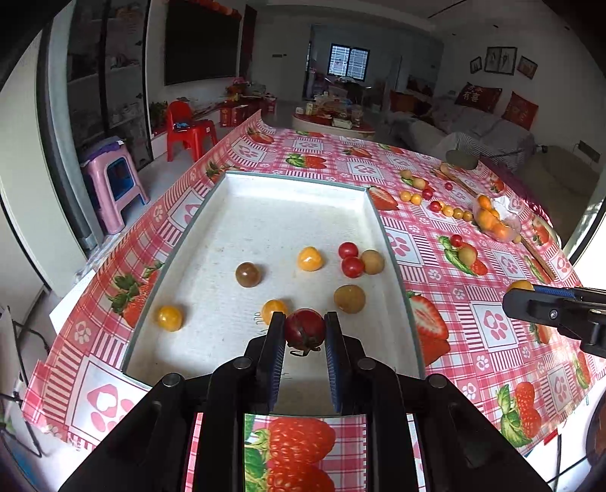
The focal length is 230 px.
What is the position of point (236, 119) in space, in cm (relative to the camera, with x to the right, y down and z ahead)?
(-91.1, -183.2, 258.9)

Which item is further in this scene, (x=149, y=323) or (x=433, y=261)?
(x=433, y=261)

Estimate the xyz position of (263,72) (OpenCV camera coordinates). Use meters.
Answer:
(-0.821, -3.673, 3.483)

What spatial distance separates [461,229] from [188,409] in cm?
44.2

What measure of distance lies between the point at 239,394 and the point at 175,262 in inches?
6.49

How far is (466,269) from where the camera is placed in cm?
27.3

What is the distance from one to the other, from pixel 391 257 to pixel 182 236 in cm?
20.6

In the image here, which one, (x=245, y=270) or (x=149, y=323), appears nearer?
(x=149, y=323)

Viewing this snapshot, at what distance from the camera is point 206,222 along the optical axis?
0.849 ft

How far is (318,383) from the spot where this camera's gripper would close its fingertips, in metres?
0.063

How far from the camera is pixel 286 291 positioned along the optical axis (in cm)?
21.1

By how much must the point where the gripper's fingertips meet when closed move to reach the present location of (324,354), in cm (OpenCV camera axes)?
(1.5, 4.0, 4.2)

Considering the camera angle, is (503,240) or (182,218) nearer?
(182,218)

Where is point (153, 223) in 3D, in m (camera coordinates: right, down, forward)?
(-0.161, -0.038, 0.210)

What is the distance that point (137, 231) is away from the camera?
18.1 cm

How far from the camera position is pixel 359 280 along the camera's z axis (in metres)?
0.233

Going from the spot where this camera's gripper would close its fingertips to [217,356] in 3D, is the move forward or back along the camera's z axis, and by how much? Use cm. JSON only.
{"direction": "forward", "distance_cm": 2.7}

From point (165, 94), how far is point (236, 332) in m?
2.587

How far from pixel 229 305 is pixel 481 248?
0.395 metres

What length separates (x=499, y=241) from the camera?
1.121ft

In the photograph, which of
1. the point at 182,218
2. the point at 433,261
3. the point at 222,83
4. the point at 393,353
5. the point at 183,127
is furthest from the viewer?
the point at 222,83

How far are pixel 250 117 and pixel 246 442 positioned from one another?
24.25 inches

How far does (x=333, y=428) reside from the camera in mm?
133

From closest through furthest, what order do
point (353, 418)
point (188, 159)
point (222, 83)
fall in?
point (353, 418) → point (188, 159) → point (222, 83)

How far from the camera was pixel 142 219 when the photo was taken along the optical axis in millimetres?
186

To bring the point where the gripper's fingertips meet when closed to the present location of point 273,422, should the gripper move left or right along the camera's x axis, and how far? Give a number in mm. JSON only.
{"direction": "left", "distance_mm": 22}

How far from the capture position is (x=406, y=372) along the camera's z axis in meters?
0.154
